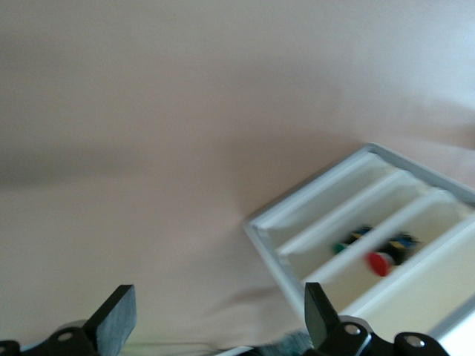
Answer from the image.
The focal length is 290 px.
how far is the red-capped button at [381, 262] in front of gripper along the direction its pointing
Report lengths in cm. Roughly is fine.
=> 24 cm
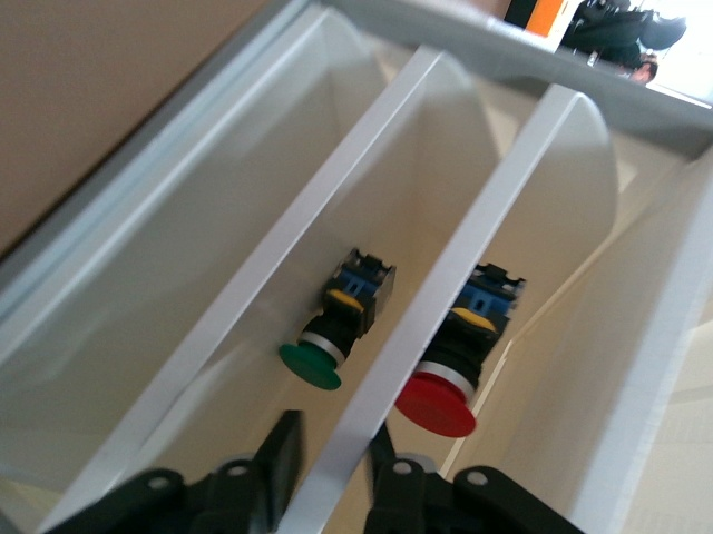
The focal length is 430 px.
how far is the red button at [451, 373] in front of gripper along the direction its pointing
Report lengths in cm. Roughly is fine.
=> 3 cm
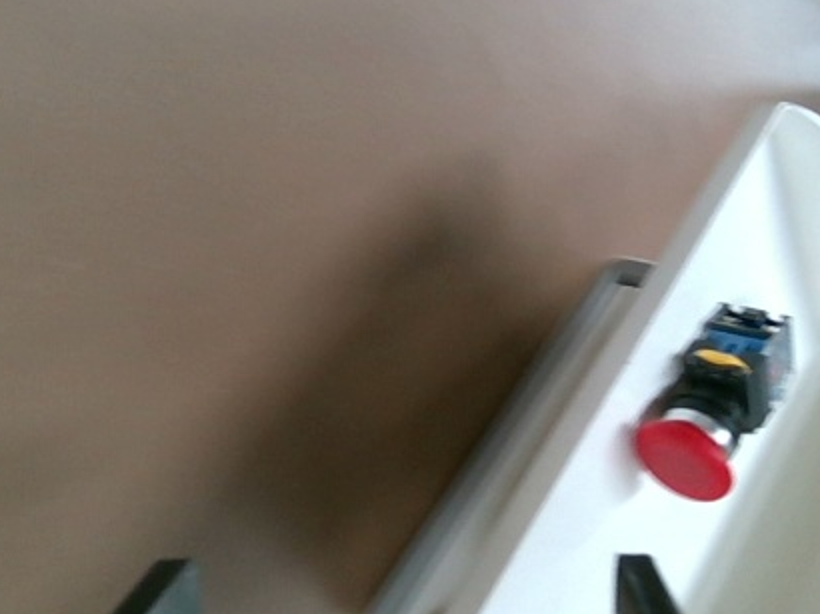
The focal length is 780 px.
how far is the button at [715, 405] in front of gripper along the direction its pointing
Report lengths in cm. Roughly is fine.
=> 16 cm
